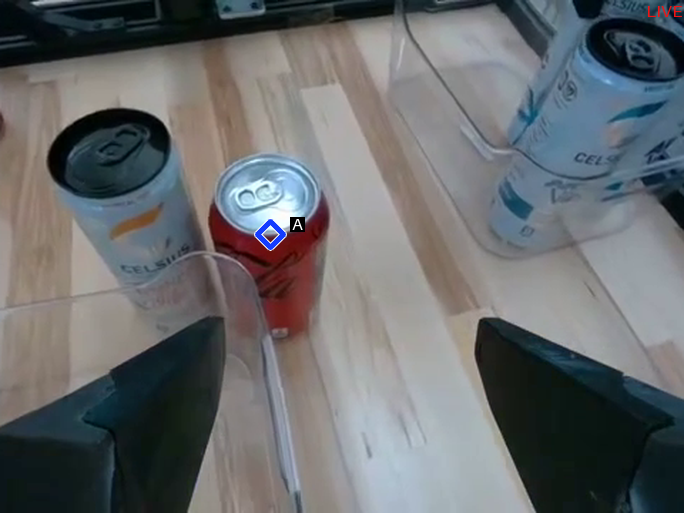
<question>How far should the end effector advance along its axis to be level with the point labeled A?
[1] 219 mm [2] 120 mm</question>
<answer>2</answer>
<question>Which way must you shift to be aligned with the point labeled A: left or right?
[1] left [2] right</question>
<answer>1</answer>
